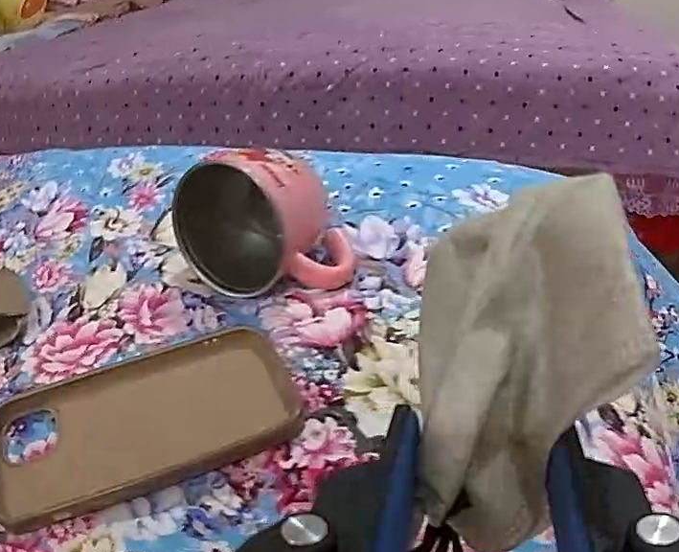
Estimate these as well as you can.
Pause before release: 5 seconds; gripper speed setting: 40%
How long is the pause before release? 5 seconds
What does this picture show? A gripper holds a piece of greyish-beige cloth above a blue floral cover, where a pink mug lies on its side near a brown phone case.
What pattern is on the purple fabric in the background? It has a pattern of small dark and light spots.
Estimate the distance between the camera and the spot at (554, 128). about 90.7 cm
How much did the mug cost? Can't tell from the photo.
